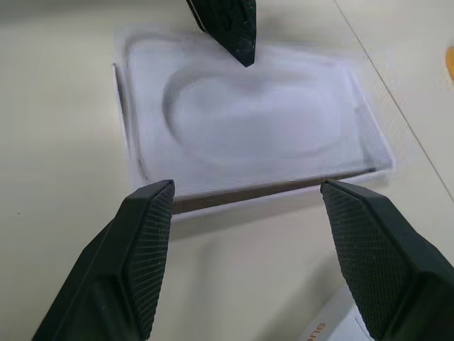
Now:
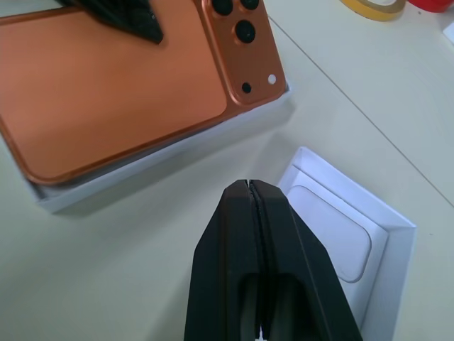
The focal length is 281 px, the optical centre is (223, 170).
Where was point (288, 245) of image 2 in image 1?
on the gripper
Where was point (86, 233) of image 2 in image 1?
[169, 251]
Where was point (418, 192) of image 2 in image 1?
out of view
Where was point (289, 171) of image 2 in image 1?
hidden
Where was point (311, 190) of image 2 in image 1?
hidden
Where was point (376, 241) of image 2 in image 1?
out of view
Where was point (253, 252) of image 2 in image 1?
on the gripper
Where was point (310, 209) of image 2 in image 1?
hidden
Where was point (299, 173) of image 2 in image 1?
hidden
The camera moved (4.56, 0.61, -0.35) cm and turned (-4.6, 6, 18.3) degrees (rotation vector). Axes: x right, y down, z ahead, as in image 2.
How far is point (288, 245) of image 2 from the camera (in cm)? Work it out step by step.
Match in image 1: it moves with the camera, so can't triangulate
Depth ~ 6.4 cm
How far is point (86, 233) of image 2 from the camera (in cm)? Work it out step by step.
Match in image 1: (169, 251)
Lens distortion: small
Without the rotation = (169, 251) rotated by (4.6, -6, -18.3) degrees = (165, 246)
Disparity in x = 165 - 86 = 79 px
Pixels from centre = 165 - 223 = -58 px
Depth = (focal length * move right - pixels from centre * move ahead) / disparity = (281 * 4.56 - (-58) * (-0.35)) / 79 = (1281.36 - 20.3) / 79 = 1261.06 / 79 = 16.0 cm
